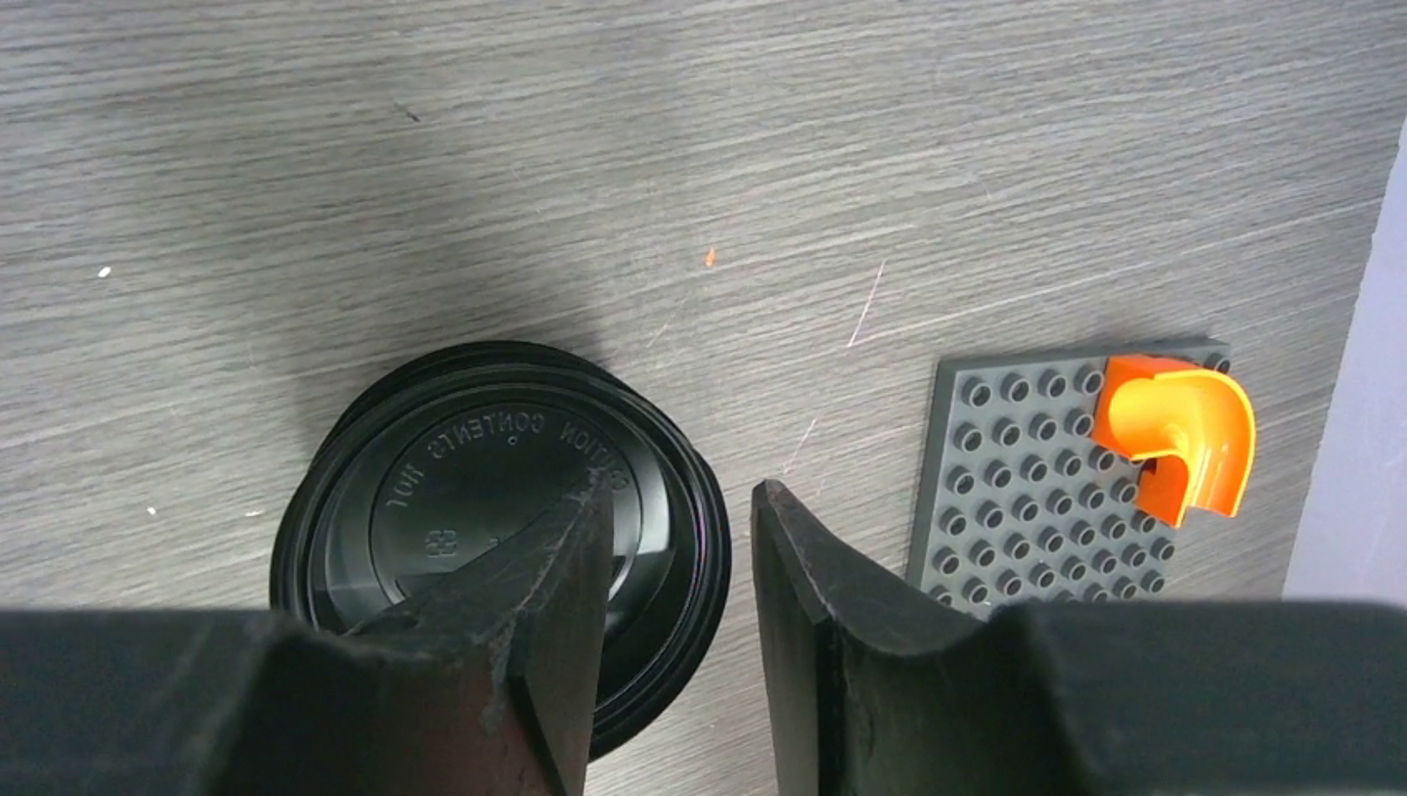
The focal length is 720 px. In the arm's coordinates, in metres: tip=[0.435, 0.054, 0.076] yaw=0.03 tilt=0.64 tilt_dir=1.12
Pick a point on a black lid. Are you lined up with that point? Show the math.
Black lid: at (477, 431)
Spot straight below the gripper: (663, 472)
Offset right in the image ~ -0.039 m
Offset up in the image ~ 0.012 m
Image right, in the arm's axes = (cos(yaw), sin(yaw)) = (cos(0.03), sin(0.03)) = (1.000, 0.030)
Image up, in the arm's axes = (-sin(yaw), cos(yaw)) = (-0.030, 1.000)
Move = offset right * image right + offset up * image up = -0.039 * (1.000, 0.030) + 0.012 * (-0.030, 1.000) = (-0.039, 0.011) m
Goal = tip + move = (0.435, 0.054) + (-0.039, 0.011) = (0.396, 0.065) m
Length of the move = sqrt((-0.039)**2 + 0.011**2) = 0.041 m
Lined up (within 0.02 m)? 0.041 >= 0.02, so no
